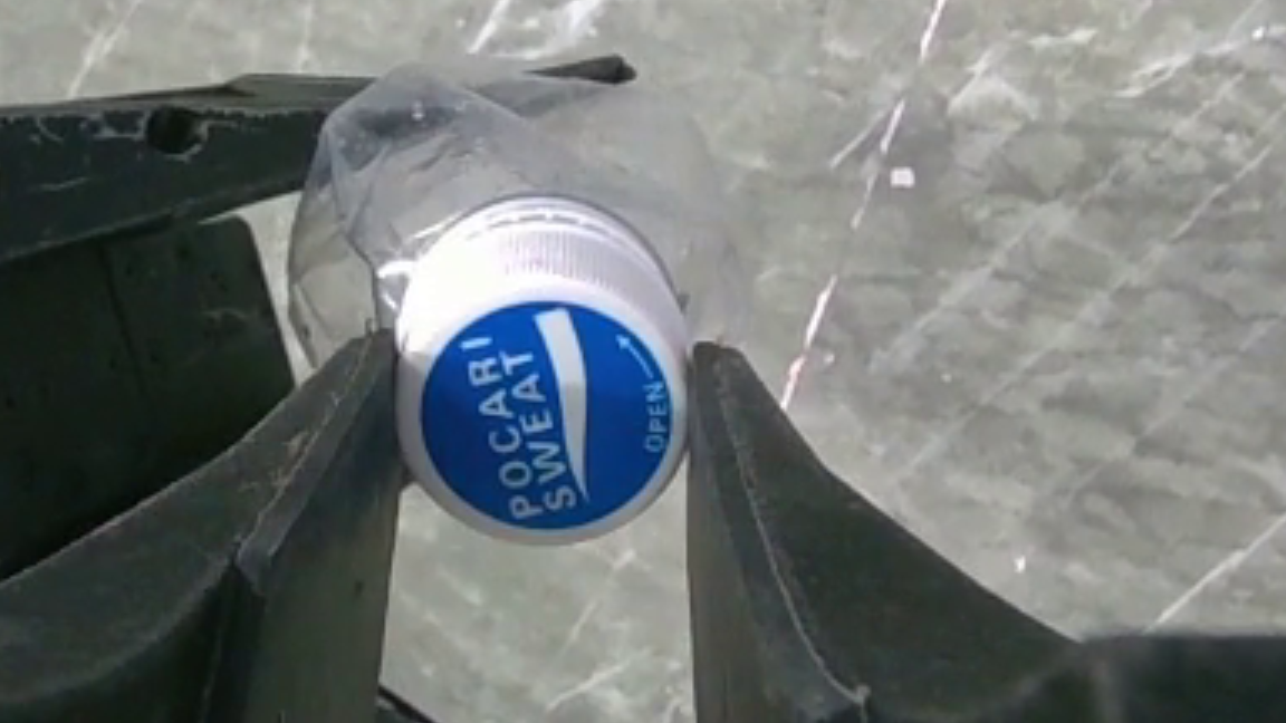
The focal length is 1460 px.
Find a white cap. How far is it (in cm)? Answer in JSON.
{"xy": [537, 326], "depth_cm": 13.6}
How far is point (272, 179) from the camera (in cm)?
22.4
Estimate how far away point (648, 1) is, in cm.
47.3
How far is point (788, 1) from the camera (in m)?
0.450
